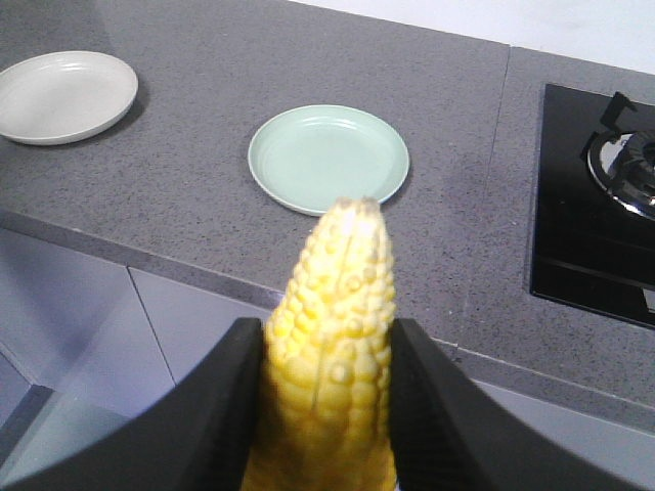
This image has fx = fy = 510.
Tell me the distance between the surface at (x=620, y=361) and the surface at (x=35, y=274). I need it in centimetres.
=> 71.3
Work out how far the surface at (x=367, y=317) is from the camera's viewpoint. I need it in centimetres.
=> 10.6
Give the 3D distance separating the surface at (x=590, y=195) and the surface at (x=629, y=339). I need it in centimetres.
=> 19.7
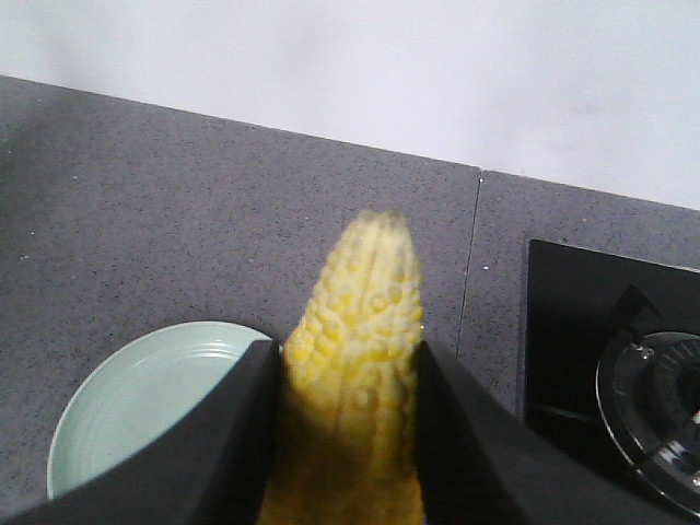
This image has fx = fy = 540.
Tell me the distance between the surface at (x=67, y=218) and the surface at (x=528, y=26). I need it in centimetres.
=> 51.4
Work out how far the surface at (x=641, y=189) is from the camera's viewpoint. I need it in centimetres.
=> 63.9
Give the 3D distance separating the surface at (x=435, y=405) and the surface at (x=641, y=189). I need it in centimetres.
=> 64.4
